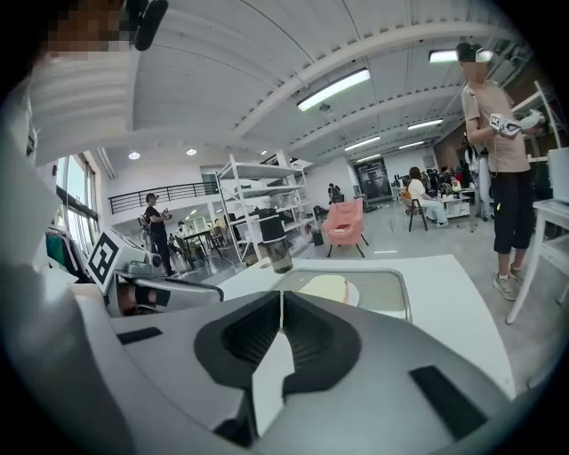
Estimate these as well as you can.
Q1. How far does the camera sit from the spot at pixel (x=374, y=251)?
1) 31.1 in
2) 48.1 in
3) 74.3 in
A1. 3)

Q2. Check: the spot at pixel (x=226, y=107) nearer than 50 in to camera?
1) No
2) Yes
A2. 1)

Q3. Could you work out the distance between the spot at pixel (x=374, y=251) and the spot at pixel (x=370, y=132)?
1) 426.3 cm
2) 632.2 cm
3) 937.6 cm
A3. 1)

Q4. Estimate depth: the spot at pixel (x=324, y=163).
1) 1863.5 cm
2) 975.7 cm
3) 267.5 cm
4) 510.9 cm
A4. 4)

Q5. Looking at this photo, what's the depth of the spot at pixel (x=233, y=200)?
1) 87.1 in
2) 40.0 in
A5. 1)

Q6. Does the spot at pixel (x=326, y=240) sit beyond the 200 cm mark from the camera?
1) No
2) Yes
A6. 2)

